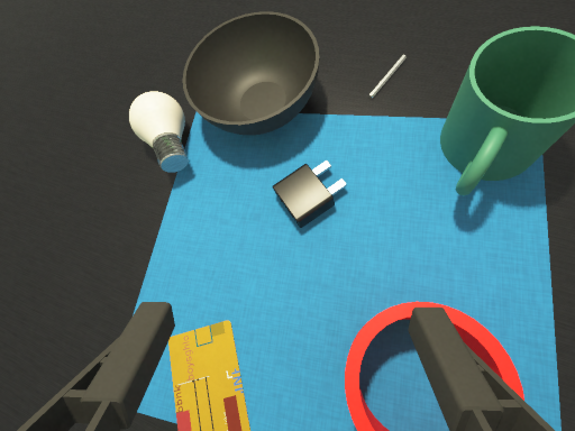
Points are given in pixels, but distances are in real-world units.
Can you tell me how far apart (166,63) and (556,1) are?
396mm

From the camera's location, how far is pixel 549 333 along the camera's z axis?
0.217 metres

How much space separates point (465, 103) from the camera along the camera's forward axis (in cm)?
21.7

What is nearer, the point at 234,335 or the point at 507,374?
the point at 507,374

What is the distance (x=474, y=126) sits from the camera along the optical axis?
21.8 cm

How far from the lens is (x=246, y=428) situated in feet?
0.760

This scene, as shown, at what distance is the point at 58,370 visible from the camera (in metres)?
0.275

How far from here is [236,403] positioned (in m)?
0.238

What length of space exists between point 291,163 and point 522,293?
0.203m

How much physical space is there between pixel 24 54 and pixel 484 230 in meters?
0.575

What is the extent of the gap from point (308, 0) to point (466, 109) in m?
0.244

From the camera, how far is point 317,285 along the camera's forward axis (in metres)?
0.257

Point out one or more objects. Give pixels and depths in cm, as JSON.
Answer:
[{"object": "card", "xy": [208, 381], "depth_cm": 24.7}, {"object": "charger", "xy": [307, 193], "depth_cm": 26.4}, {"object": "bowl", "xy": [253, 73], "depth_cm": 33.3}, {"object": "bulb", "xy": [161, 128], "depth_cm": 29.0}, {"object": "mug", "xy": [517, 86], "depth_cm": 25.2}]

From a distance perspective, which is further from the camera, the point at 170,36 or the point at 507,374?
the point at 170,36

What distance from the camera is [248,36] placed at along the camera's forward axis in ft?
1.035

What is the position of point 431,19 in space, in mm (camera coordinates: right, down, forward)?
(143, -194, 324)

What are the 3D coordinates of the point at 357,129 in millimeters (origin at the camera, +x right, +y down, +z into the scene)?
(64, -78, 297)

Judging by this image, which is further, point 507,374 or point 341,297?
point 341,297
